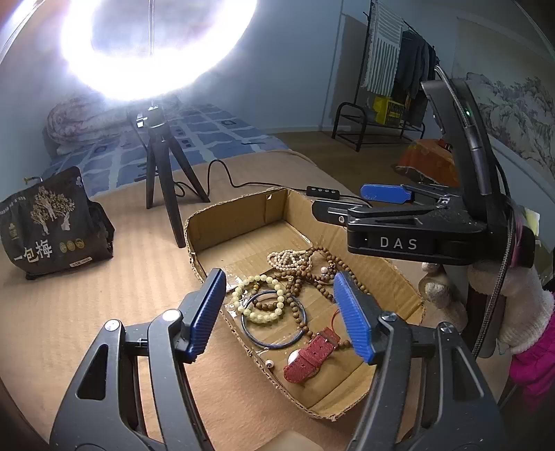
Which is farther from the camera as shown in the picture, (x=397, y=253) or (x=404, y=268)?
(x=404, y=268)

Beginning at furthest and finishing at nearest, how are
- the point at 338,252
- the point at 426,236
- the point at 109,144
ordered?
the point at 109,144 > the point at 338,252 > the point at 426,236

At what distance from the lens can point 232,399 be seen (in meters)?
0.146

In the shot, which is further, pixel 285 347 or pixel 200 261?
pixel 200 261

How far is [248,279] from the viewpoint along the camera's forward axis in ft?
0.805

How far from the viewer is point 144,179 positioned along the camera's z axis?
1.464 feet

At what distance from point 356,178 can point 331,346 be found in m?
1.267

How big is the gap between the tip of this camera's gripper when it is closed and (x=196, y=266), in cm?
11.0

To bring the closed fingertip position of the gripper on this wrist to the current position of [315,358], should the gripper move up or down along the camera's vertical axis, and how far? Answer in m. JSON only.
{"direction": "down", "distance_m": 0.071}

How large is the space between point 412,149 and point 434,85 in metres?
1.560

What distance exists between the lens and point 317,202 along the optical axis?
0.567 feet

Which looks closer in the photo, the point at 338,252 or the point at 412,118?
the point at 338,252

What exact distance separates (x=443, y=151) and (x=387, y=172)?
52.9 cm

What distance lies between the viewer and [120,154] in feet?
1.830

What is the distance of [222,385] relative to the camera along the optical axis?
0.509 feet

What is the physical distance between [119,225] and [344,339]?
0.389m

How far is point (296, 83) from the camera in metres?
1.570

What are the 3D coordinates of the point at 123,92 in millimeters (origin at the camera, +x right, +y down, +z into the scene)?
(-194, -159, 179)

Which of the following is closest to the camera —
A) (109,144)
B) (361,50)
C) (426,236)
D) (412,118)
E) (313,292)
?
(426,236)

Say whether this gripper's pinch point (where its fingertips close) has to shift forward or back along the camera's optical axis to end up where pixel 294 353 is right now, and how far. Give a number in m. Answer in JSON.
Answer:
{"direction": "forward", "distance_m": 0.054}

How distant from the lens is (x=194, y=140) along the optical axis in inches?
26.31

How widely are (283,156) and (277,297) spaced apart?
42.0cm

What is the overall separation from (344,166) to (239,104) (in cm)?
91.8

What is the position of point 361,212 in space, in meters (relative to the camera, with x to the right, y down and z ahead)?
(0.050, -0.004, 0.124)

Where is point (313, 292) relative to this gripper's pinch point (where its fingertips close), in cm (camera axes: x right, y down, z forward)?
(4.3, 5.5, 12.0)

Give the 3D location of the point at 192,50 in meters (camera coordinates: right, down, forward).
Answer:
(-0.105, -0.206, 0.185)

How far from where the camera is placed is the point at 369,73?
1.366 m
